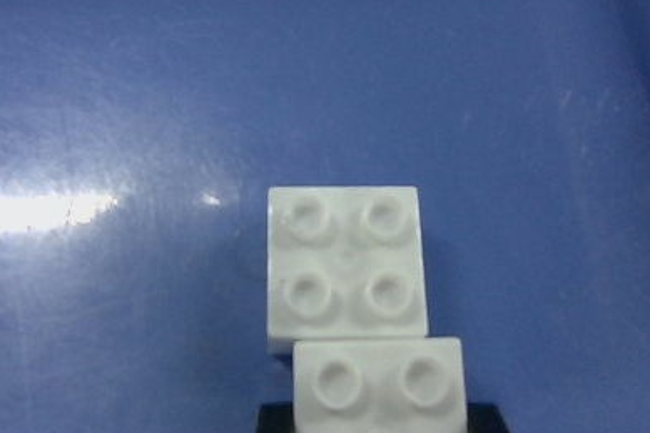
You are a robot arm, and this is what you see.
Q1. how far away is the held block from the camera in this shot
A rough figure will do.
A1. ~145 mm

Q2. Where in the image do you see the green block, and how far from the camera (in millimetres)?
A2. No green block in view, so I can't say.

